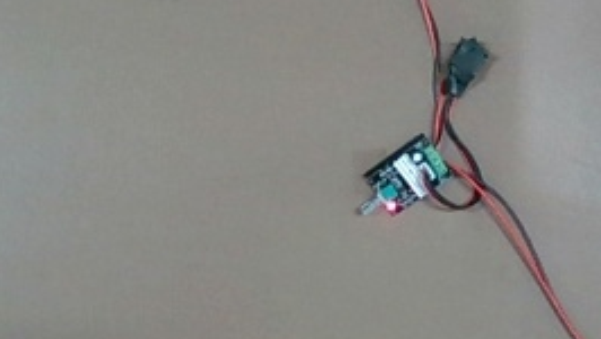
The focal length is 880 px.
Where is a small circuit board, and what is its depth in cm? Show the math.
Location: (412, 172)
Endpoints: (360, 209), (440, 154)
Span in the image = sqrt((440 - 360)^2 + (209 - 154)^2) = 97 px
Real span ≈ 6.6 cm
Distance from the camera = focal length * real span / span in the image = 880 * 6.6 / 97 = 59.9 cm
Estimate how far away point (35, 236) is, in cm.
60.0
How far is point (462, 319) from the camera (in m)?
0.607
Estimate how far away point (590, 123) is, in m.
0.599
